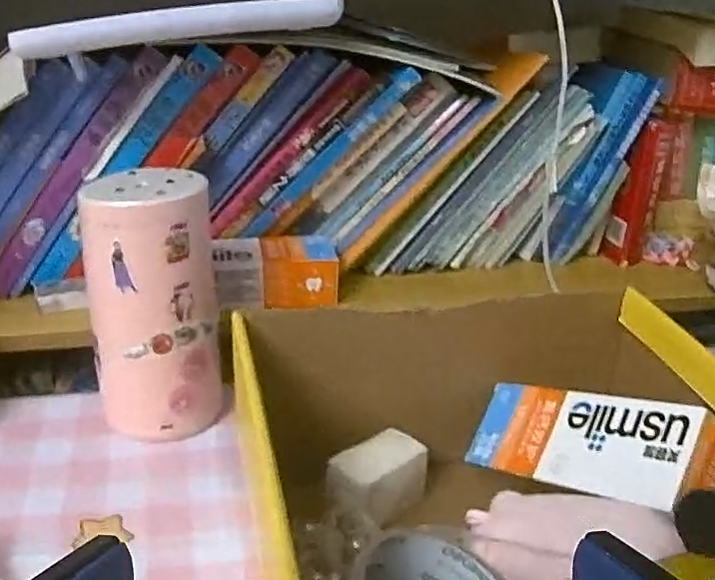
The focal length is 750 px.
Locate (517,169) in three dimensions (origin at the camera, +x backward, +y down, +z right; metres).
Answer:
(-0.630, -0.106, 0.138)

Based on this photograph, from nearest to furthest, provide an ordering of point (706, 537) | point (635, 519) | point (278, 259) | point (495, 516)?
point (706, 537), point (635, 519), point (495, 516), point (278, 259)

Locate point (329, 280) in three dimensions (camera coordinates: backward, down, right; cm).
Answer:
(-57.2, -0.8, -2.2)

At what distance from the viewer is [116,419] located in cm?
47.8

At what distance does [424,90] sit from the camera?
0.592m

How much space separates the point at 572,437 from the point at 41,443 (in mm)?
342

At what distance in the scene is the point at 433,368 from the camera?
0.429 metres

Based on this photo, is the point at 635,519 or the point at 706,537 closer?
the point at 706,537

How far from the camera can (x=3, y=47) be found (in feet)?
2.223

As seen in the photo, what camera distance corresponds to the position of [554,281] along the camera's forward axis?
0.637 metres

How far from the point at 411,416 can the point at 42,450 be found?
0.247 m

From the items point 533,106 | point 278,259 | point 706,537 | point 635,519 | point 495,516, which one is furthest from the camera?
point 533,106

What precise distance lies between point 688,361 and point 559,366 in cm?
9.0

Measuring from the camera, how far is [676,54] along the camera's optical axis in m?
0.638

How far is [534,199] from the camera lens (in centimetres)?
64.6

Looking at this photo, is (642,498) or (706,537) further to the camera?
(642,498)

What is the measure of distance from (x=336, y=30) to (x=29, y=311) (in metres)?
0.333

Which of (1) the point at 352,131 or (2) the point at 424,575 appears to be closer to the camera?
(2) the point at 424,575

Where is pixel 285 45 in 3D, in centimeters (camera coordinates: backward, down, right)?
(-56.4, -19.3, -5.6)

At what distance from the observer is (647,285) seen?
64.9cm

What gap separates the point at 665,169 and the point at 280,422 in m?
0.468

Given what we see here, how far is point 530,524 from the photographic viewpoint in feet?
1.055

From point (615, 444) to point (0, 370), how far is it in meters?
0.463
